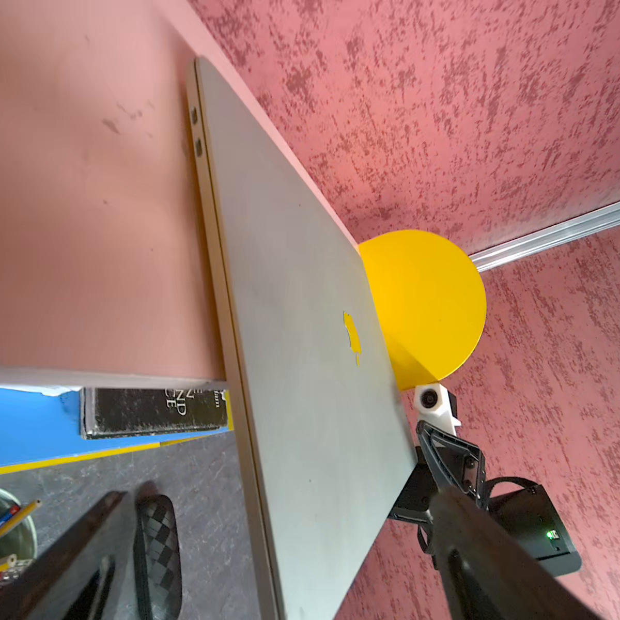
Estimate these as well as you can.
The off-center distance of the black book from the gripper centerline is 16.8 cm left.
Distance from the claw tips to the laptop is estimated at 6.2 cm.
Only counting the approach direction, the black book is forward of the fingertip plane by 21.3 cm.
